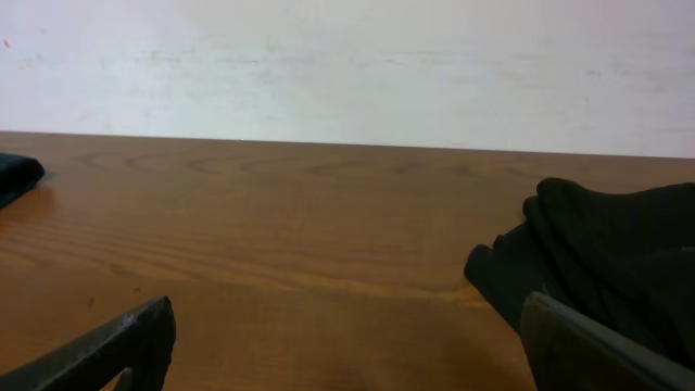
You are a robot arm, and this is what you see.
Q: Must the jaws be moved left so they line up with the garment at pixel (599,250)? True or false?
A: False
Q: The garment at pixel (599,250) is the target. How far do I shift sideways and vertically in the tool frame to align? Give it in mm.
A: Move 204 millimeters to the right and 86 millimeters down.
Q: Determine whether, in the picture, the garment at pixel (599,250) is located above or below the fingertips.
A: The garment at pixel (599,250) appears above the fingertips in the picture.
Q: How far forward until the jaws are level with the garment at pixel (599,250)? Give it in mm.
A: Around 166 millimeters to go.
